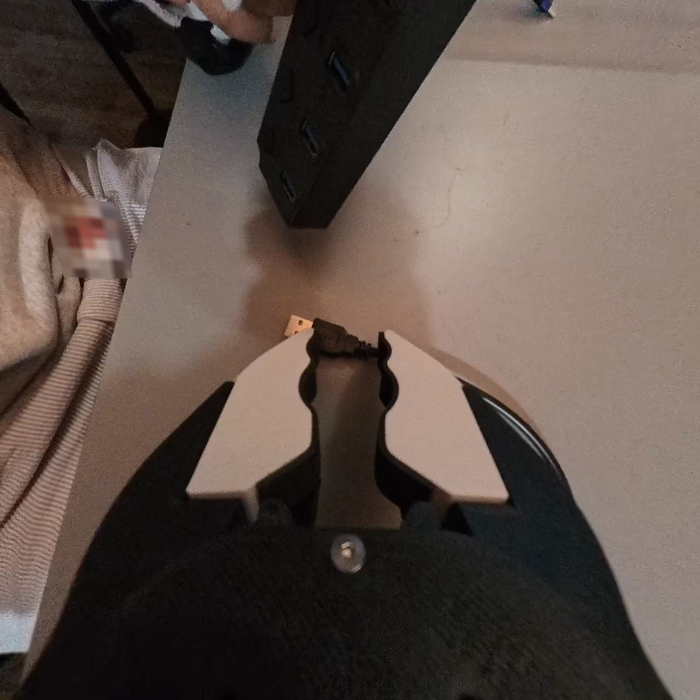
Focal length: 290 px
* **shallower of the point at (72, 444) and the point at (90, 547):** The point at (90, 547).
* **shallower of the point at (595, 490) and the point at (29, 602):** The point at (595, 490).
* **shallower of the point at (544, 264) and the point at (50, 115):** The point at (544, 264).
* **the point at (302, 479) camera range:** 7.2 cm.
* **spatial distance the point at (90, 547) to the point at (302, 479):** 4.1 cm.
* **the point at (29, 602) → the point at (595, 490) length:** 36.7 cm.
